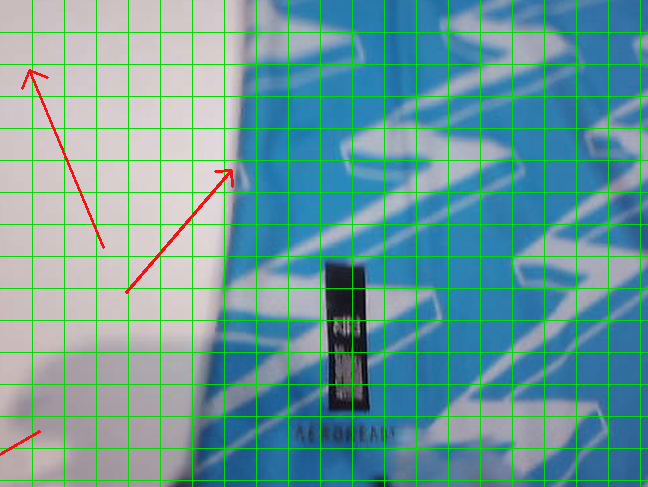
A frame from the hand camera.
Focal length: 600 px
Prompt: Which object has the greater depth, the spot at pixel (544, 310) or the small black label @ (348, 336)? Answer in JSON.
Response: {"estimate": "spot at pixel (544, 310)"}

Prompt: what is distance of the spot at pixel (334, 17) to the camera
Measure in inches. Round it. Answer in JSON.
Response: {"estimate_in": 10}

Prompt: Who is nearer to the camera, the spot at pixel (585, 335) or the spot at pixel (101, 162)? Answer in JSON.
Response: {"estimate": "spot at pixel (101, 162)"}

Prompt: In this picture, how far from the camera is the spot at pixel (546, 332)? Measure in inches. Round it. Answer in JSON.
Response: {"estimate_in": 10}

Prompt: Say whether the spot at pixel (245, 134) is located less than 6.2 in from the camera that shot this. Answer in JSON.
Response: {"estimate": false}

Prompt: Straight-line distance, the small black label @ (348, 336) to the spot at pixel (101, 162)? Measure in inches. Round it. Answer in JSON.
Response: {"estimate_in": 4}

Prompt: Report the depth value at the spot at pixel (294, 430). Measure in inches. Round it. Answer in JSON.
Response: {"estimate_in": 8}

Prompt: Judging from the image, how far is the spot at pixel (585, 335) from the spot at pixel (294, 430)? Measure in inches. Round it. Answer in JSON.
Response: {"estimate_in": 5}

